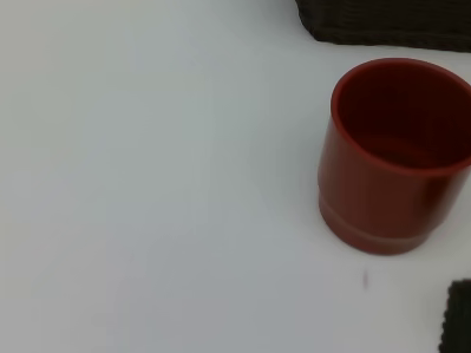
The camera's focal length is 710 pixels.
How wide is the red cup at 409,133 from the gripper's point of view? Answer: The width across the red cup at 409,133 works out to 2.9 inches.
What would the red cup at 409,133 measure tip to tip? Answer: Measured along its longest side, the red cup at 409,133 is about 4.3 inches.
